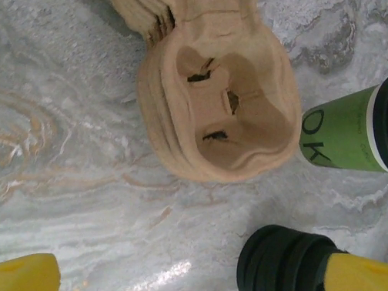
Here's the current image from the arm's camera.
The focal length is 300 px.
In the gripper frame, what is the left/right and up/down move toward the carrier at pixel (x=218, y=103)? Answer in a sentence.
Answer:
Pointing the fingers straight at the carrier at pixel (x=218, y=103) calls for a shift of 2.2cm right and 0.7cm up.
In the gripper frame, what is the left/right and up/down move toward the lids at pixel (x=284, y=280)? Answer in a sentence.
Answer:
Pointing the fingers straight at the lids at pixel (x=284, y=280) calls for a shift of 7.8cm right and 12.8cm down.
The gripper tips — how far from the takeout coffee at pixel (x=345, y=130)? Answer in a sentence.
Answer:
The distance from the fingertips to the takeout coffee at pixel (x=345, y=130) is 22.8cm.
